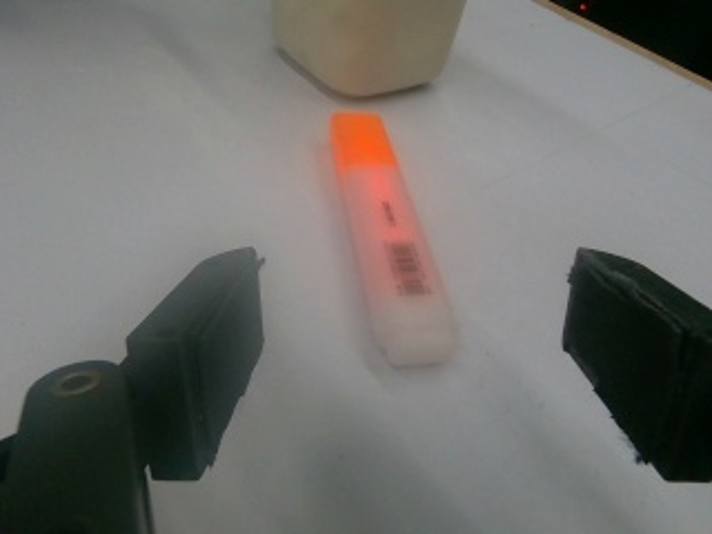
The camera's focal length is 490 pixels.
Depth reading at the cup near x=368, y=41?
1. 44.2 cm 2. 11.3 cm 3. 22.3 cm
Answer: 3
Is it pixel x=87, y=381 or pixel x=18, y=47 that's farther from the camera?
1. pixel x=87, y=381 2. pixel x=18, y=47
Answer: 2
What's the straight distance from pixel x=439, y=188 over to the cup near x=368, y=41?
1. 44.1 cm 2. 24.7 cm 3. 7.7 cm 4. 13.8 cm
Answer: 3
